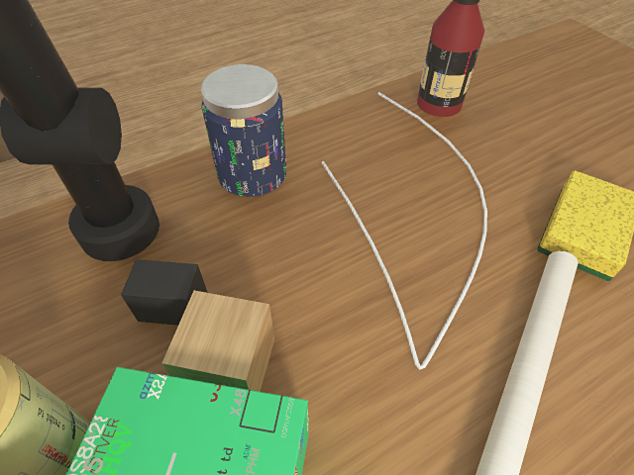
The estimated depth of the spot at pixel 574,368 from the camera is 36.3 cm.
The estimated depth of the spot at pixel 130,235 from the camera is 40.8 cm.
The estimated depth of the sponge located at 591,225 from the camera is 42.2 cm.
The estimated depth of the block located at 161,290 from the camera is 35.3 cm.
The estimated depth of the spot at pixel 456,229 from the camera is 45.5 cm.
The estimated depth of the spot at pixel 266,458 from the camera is 25.0 cm.
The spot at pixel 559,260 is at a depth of 40.1 cm.
